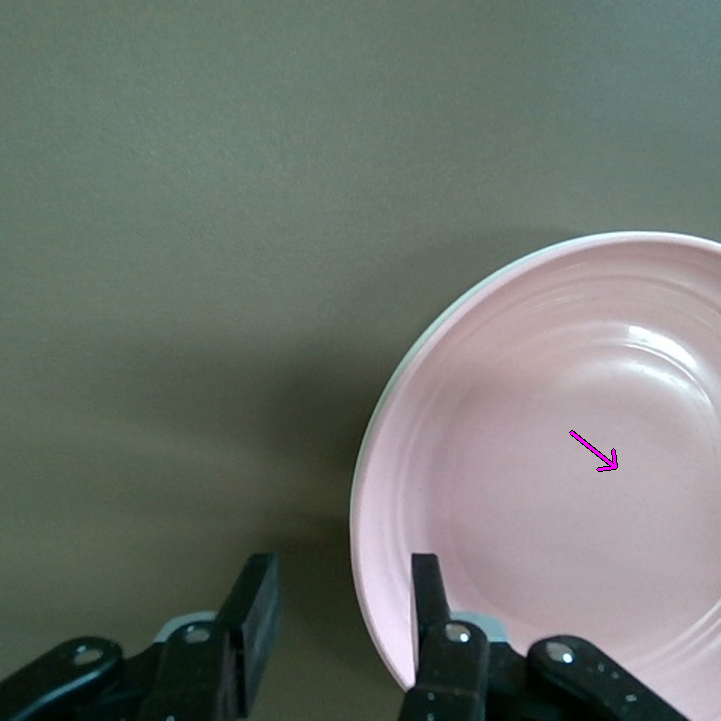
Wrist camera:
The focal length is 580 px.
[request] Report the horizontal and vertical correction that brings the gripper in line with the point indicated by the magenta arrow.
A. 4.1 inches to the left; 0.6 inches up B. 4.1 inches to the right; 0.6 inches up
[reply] B
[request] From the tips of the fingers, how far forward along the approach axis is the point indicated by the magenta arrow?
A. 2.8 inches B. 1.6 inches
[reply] A
